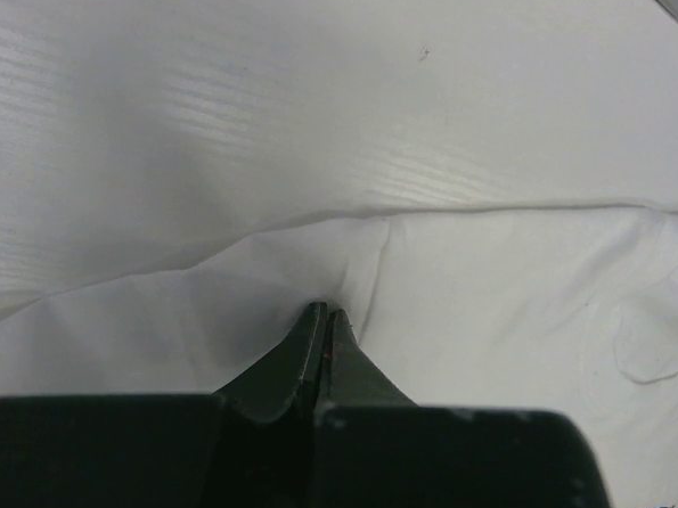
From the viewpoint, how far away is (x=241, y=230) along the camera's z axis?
0.130 meters

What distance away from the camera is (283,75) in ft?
0.396

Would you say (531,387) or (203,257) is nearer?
(203,257)

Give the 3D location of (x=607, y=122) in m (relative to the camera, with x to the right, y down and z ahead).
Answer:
(0.107, -0.052, 0.178)

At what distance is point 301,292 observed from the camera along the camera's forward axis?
0.467ft

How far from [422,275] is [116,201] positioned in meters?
0.100

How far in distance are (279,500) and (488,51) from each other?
141mm

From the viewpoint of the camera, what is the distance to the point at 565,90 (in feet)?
0.535

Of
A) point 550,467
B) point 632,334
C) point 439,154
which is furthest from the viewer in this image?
point 632,334

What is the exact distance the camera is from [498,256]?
0.175m

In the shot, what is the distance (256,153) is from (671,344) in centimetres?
27.3

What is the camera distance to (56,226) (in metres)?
0.110

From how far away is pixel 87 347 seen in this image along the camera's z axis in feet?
0.409

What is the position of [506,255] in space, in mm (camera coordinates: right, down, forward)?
(66, 1, 177)

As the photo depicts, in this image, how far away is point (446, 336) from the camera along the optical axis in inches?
7.02

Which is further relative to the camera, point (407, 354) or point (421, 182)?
point (407, 354)

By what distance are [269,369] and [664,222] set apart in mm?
214

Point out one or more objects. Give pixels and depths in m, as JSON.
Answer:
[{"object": "shirt", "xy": [492, 294], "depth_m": 0.182}]
